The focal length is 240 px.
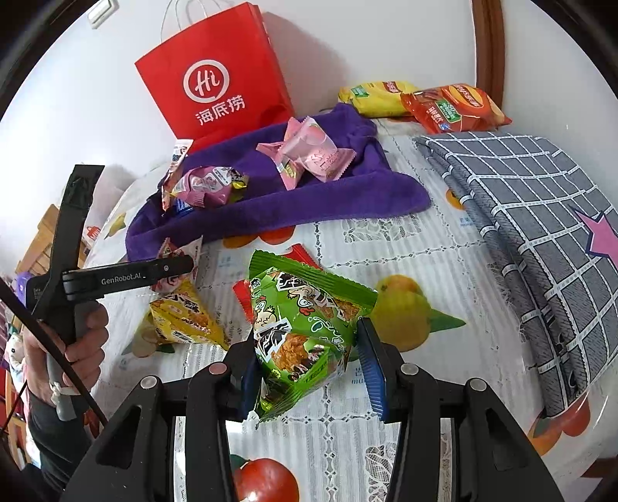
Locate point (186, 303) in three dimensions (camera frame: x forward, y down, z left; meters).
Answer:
(0.168, 0.032, 0.101)

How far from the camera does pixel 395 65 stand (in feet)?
1.178

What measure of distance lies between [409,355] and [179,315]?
0.168 m

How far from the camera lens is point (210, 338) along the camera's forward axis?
0.532 ft

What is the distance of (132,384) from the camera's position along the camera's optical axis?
0.165 metres

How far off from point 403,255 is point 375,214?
0.050 m

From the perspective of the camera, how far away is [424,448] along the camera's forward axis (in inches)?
1.65

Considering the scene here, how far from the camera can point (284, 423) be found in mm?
134

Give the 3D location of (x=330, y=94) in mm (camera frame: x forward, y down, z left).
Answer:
(424, -366, -35)

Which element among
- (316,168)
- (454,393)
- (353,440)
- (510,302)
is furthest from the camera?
(316,168)

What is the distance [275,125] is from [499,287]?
0.376m

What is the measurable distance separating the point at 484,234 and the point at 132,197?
670mm

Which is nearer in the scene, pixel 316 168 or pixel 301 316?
pixel 301 316

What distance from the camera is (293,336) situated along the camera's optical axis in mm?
87

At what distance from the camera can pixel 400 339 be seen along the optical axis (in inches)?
5.97

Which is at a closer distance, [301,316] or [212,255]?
[301,316]

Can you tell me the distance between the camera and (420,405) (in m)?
0.057

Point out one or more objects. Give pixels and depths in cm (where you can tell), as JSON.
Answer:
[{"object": "red paper bag", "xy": [216, 77], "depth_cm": 28.3}, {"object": "green snack packet", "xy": [305, 328], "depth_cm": 8.9}, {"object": "folded grey checked cloth", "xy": [541, 216]}]
